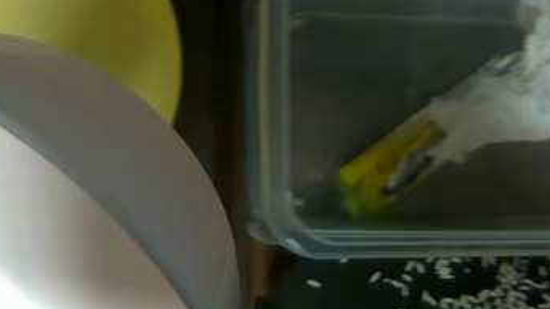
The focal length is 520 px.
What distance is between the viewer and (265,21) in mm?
187

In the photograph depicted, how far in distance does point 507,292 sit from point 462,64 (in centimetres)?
13.3

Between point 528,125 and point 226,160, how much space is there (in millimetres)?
150

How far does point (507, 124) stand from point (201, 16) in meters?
0.164

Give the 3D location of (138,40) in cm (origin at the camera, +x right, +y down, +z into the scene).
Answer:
(-7.0, -5.8, 26.0)

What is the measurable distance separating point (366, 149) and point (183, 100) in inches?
4.05

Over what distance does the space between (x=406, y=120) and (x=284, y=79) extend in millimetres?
128

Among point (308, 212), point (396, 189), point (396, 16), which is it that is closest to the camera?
point (396, 189)

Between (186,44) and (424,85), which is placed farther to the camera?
(424,85)

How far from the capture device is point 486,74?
26.6cm

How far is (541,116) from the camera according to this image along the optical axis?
263 mm

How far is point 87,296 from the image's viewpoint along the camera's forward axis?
127 mm

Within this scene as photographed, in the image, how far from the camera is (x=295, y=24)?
28.7cm

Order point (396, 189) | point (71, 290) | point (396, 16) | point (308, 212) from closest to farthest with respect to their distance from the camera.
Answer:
point (71, 290)
point (396, 189)
point (308, 212)
point (396, 16)

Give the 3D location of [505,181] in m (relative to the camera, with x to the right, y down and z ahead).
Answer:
(0.131, 0.016, 0.308)

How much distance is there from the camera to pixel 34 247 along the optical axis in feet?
0.405

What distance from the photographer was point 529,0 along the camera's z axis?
261 millimetres

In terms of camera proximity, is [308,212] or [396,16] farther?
[396,16]

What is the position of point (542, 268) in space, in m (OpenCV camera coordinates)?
(0.154, 0.066, 0.313)

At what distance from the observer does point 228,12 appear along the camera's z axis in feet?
0.928

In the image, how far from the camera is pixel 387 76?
0.975ft
